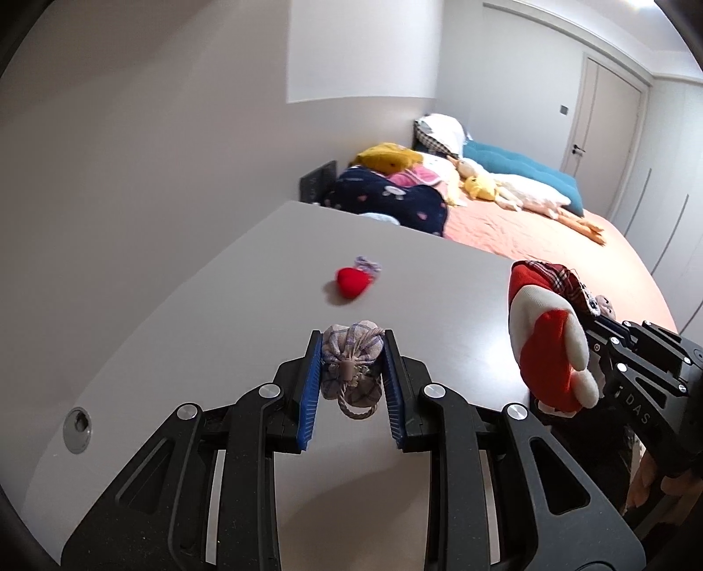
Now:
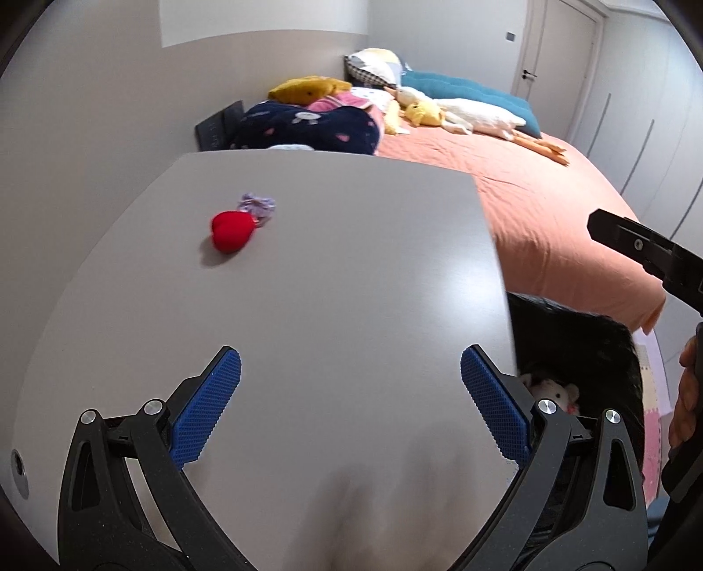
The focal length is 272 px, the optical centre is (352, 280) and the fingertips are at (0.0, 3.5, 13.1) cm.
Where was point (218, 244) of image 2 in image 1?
[343, 291]
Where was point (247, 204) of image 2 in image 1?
[362, 265]
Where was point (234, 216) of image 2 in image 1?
[355, 273]
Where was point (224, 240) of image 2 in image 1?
[348, 289]
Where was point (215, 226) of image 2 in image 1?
[340, 277]
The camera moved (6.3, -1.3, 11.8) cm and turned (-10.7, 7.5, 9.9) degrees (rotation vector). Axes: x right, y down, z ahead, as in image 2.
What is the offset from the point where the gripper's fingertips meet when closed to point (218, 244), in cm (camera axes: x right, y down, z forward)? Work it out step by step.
Same point in image 1: (343, 291)
Lens distortion: too large to triangulate
Estimated depth ≈ 22.8 cm
Right of the camera ≈ -12.4 cm
Down from the camera ≈ -3.4 cm
From the fingertips = (right, down, depth) − fingertips = (-12.4, -3.4, 22.8) − (0.0, 3.5, 13.1) = (-12.4, -6.9, 9.7) cm
Between the fingers? no
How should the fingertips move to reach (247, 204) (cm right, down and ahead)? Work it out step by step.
Same point in image 1: (362, 265)
Lens distortion: too large to triangulate
Estimated depth ≈ 26.2 cm
Right of the camera ≈ -11.0 cm
Down from the camera ≈ -7.9 cm
From the fingertips = (right, down, depth) − fingertips = (-11.0, -7.9, 26.2) − (0.0, 3.5, 13.1) = (-11.0, -11.4, 13.1) cm
Between the fingers? no
